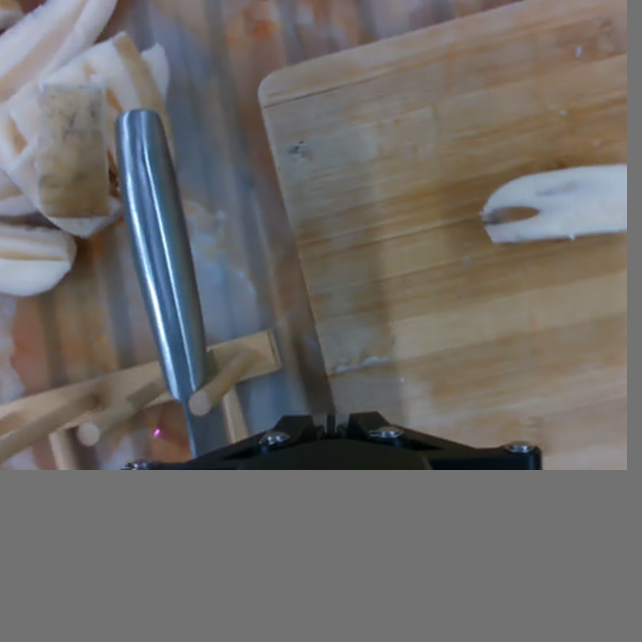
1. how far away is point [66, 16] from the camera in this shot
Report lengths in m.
0.349
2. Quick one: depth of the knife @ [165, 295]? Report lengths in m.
0.255
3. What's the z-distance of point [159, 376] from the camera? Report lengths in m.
0.341
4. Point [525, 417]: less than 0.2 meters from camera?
No.
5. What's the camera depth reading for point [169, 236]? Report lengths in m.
0.257
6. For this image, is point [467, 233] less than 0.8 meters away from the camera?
Yes.
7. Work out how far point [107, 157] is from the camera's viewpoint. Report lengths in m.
0.303
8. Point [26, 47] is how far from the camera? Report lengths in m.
0.350
